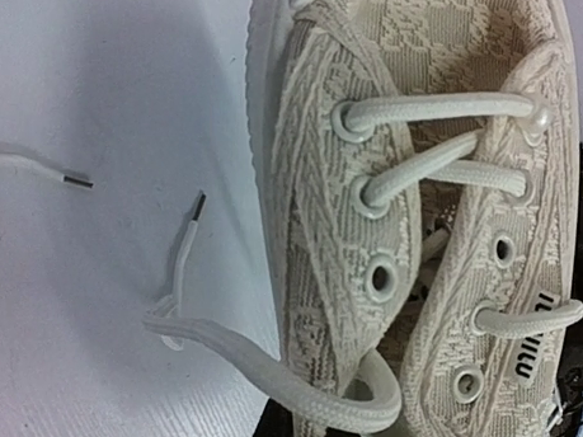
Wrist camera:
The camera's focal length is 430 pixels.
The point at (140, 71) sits two hundred sixty-eight millimetres from the camera.
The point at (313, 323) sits eighty-seven millimetres from the camera.
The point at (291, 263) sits eighty-eight millimetres from the camera.
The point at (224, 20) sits three hundred three millimetres from the camera.
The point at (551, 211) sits ninety-nine millimetres from the camera.
